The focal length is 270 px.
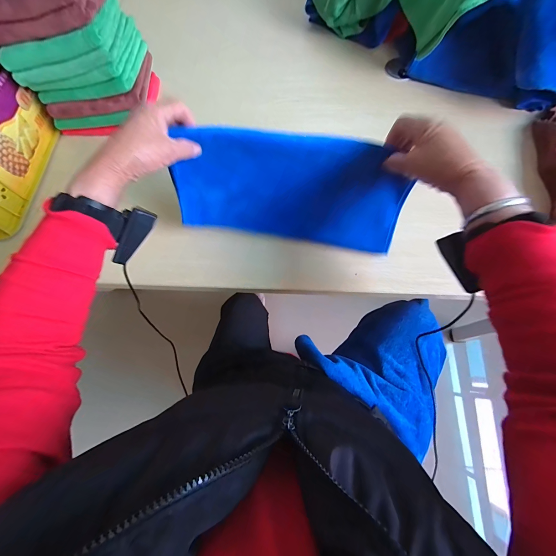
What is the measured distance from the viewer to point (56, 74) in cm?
46.0

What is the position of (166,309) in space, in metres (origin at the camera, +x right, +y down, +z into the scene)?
(-0.289, 0.081, 0.698)

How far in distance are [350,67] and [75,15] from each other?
1.773 ft

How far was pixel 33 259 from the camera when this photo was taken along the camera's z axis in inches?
10.33

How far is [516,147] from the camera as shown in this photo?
1.658ft

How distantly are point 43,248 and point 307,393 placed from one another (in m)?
0.301

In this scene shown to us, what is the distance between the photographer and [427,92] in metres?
0.585

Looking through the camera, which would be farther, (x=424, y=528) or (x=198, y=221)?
(x=198, y=221)

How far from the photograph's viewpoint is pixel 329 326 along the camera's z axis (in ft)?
2.709

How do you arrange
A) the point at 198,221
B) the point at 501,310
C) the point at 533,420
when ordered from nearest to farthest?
the point at 533,420 → the point at 501,310 → the point at 198,221

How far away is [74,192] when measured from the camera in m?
0.268

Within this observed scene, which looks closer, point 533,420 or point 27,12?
point 533,420

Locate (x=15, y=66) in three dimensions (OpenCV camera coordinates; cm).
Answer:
(-42.9, -34.6, 43.9)

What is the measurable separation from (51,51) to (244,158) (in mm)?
370

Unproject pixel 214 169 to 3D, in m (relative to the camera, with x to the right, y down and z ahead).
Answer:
(-0.092, -0.157, 0.387)

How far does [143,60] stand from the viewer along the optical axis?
550 millimetres

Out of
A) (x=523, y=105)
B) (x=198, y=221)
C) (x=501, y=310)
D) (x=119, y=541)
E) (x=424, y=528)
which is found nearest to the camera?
(x=119, y=541)

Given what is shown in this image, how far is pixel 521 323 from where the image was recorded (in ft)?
0.737

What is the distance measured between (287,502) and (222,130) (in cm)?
38.7

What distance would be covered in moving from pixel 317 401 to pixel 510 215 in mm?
248

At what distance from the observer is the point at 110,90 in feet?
1.628

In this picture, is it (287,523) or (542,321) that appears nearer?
(287,523)

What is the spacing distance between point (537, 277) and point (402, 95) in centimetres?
54.4
